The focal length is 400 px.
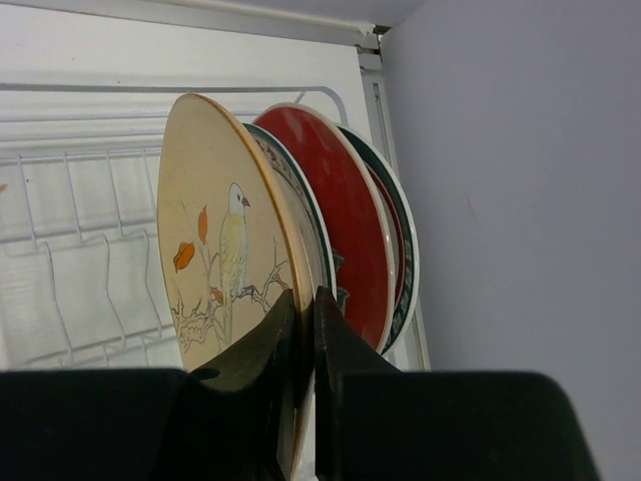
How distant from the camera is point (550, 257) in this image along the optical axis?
15.30 inches

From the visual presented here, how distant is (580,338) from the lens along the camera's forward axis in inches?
14.75

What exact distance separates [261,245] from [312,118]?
0.361 ft

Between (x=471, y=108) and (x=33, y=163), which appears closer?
(x=33, y=163)

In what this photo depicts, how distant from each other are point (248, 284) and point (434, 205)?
1.205 feet

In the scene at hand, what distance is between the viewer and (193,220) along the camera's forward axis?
0.779 ft

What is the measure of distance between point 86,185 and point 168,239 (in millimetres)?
133

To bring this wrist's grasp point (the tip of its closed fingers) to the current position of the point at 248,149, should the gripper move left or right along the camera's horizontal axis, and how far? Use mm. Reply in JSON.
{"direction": "left", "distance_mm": 23}

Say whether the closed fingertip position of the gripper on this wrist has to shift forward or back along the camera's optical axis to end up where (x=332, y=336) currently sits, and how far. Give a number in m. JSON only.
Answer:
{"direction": "back", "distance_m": 0.053}

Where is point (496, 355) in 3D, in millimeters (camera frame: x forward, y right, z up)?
(458, 202, -130)

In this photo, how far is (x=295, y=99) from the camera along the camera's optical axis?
454mm

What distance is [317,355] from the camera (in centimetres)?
8.7

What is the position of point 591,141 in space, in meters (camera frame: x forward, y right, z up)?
(0.344, 0.237, 0.089)

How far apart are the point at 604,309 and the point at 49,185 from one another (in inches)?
19.57

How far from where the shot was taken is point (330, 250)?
21.9cm

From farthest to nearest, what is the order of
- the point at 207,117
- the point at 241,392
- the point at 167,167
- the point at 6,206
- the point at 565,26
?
the point at 565,26 → the point at 6,206 → the point at 167,167 → the point at 207,117 → the point at 241,392

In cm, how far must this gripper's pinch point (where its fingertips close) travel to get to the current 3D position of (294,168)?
10.2

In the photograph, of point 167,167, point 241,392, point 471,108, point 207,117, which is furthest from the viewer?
point 471,108

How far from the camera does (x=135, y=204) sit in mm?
361

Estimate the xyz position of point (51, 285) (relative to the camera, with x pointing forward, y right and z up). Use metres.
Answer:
(0.324, -0.224, -0.034)

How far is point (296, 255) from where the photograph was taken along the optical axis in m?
0.14

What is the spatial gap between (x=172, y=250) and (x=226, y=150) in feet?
0.38

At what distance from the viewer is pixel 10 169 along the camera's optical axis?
318 mm

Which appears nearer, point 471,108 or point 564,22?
point 564,22

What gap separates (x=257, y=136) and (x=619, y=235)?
31.3 cm

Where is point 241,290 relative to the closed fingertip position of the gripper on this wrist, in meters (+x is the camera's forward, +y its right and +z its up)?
(0.052, -0.036, -0.004)

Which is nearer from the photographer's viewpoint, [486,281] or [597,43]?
[597,43]
